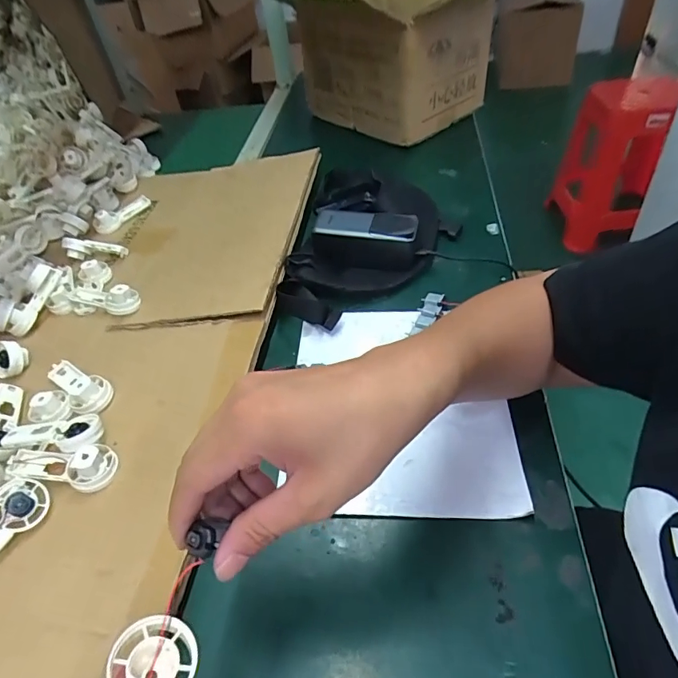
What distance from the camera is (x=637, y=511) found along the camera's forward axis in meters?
0.31

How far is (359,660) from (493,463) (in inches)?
7.28

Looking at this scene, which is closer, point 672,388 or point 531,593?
point 672,388

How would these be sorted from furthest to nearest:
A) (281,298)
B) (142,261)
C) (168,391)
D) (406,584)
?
1. (142,261)
2. (281,298)
3. (168,391)
4. (406,584)

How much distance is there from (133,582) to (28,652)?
0.237ft

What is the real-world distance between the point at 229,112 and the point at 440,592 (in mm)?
1122

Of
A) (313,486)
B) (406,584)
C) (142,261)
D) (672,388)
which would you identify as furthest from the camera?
(142,261)

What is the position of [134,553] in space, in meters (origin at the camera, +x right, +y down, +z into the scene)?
(-0.151, 0.158, 0.348)

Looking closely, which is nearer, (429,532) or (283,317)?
(429,532)

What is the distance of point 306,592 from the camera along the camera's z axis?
0.35 m

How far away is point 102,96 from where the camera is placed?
1143 mm

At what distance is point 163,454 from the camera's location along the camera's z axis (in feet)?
1.35

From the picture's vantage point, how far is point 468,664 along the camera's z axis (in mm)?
313

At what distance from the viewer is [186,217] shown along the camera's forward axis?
704 millimetres

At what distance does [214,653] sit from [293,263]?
398 millimetres

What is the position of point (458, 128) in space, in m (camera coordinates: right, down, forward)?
(0.239, -0.421, 0.942)

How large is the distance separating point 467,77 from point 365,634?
940 mm

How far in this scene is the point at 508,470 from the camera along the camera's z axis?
0.40 metres

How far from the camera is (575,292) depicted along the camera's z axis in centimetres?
36.9

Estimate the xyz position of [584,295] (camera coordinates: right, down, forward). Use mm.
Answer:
(188, -34, 362)

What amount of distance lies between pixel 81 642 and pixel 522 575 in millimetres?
306

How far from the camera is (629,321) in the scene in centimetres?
32.2

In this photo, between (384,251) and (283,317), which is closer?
(283,317)
